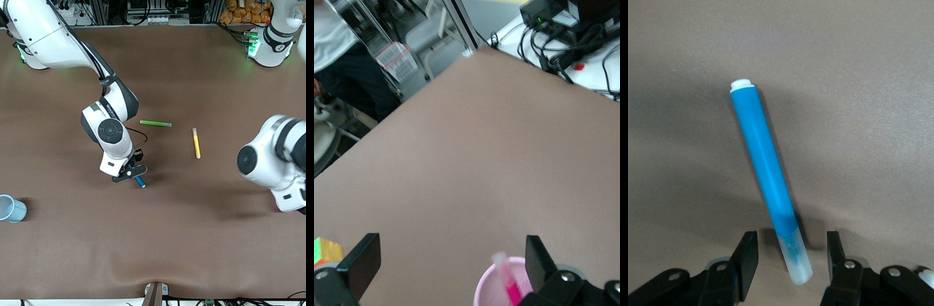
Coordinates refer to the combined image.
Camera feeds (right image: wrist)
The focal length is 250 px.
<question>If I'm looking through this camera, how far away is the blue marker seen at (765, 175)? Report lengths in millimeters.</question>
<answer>It's 145 millimeters away.</answer>
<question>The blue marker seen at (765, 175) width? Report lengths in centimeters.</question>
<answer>1.5 centimeters</answer>
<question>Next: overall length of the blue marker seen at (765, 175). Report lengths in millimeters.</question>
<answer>I make the blue marker seen at (765, 175) about 132 millimeters.</answer>
